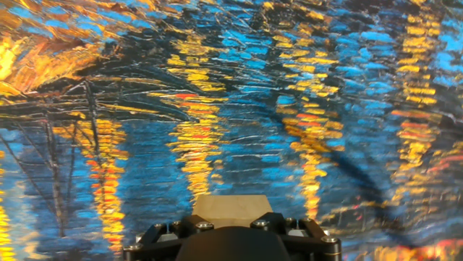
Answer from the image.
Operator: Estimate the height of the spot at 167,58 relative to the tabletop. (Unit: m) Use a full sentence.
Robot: Measured up from the tabletop, the spot at 167,58 is at 0.000m.
